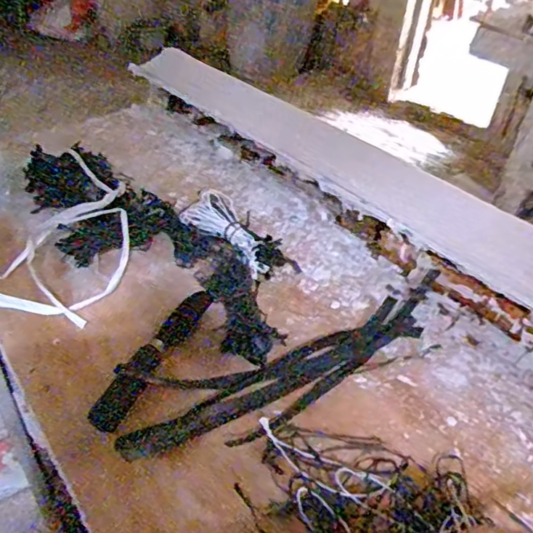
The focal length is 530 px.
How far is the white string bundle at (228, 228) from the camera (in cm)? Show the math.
Opposite edges: (188, 206), (270, 271)
Real size ≈ 13.0 cm
Size in pixels = √((270 − 188)² + (271 − 206)²) = 105 px
Depth = focal length × real size / size in pixels = 530 × 13.0 / 105 = 65.6 cm
